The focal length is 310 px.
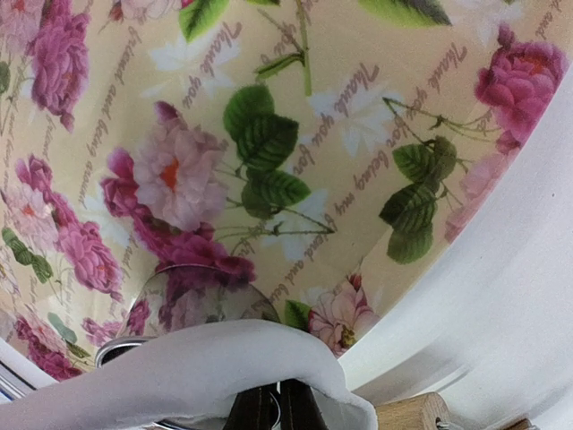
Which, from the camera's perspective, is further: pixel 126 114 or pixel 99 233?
pixel 99 233

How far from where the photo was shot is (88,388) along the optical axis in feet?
0.210

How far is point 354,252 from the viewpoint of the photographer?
0.101m

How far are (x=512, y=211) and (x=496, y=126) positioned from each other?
1.19 inches

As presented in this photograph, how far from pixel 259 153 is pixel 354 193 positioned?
1.22 inches

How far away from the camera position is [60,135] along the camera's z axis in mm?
92

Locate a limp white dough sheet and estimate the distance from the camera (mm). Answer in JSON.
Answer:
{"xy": [206, 366], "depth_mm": 71}

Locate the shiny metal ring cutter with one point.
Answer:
[192,296]

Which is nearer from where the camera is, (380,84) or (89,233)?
(380,84)

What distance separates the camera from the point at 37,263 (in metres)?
0.115

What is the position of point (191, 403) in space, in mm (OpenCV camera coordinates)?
(-23, 49, 67)

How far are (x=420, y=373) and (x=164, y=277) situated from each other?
0.389 ft

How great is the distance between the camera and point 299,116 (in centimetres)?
8.4

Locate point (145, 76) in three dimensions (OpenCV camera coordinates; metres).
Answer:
(-0.041, -0.042, 0.082)

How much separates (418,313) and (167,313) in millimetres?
89

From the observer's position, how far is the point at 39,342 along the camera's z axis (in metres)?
0.144

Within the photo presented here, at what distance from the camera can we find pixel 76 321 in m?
0.133

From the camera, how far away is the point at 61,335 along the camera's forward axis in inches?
5.47

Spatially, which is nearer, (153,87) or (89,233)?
(153,87)
